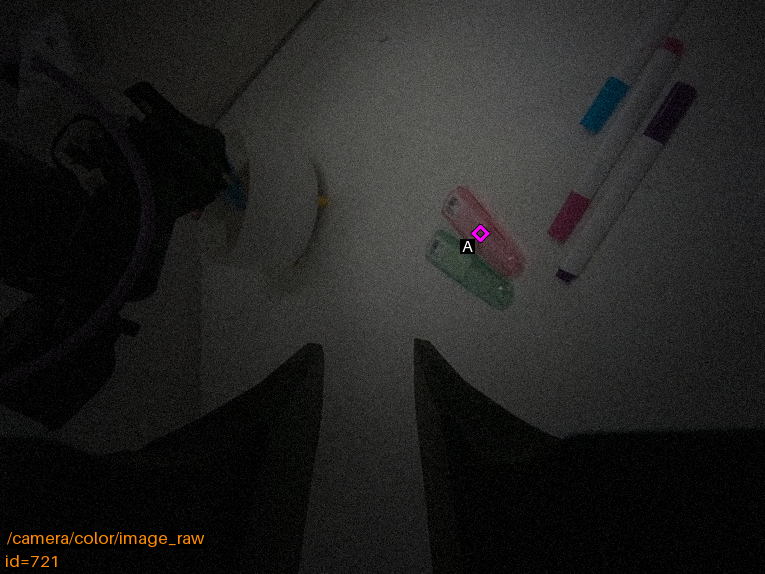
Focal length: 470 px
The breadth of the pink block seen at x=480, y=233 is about 0.026 m.
